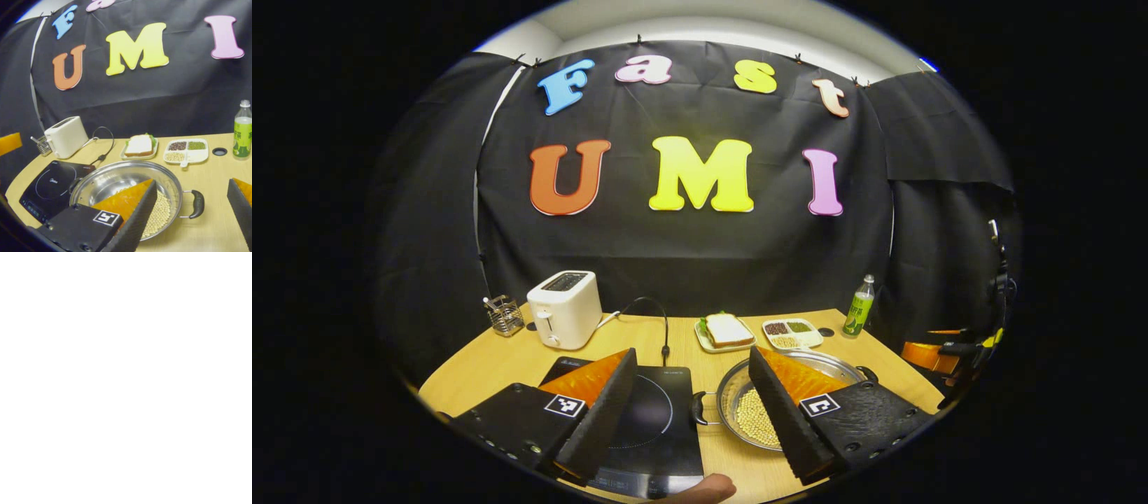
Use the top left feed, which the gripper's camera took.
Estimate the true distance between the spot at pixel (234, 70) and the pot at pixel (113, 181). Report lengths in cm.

72.4 centimetres.

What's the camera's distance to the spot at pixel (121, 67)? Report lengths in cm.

77.2 centimetres.

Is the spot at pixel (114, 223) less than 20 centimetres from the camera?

Yep.

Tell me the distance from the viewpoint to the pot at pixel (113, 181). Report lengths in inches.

15.2 inches.

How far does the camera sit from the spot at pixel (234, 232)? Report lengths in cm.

15.2 centimetres.

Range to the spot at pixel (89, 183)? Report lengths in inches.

14.7 inches.

